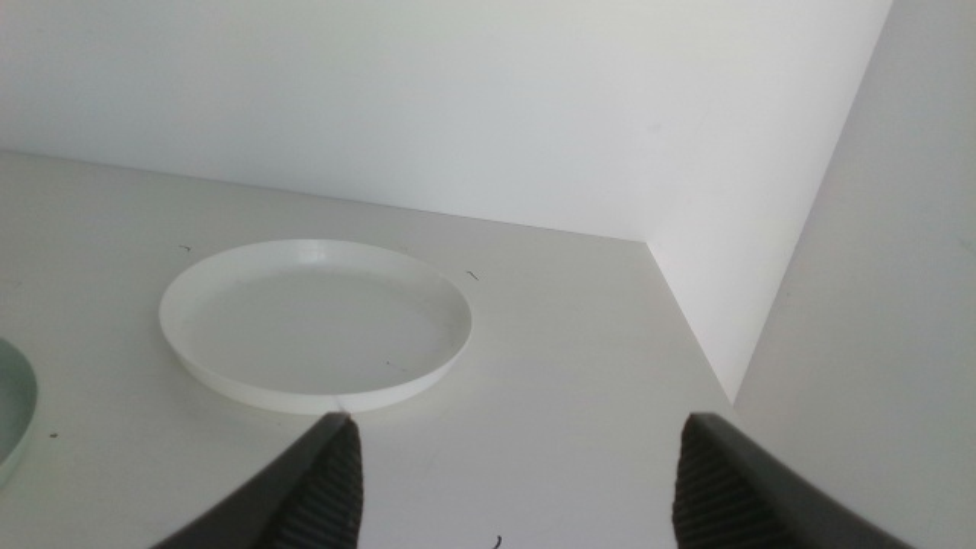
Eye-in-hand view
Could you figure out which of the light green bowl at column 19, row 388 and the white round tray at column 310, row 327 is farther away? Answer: The white round tray.
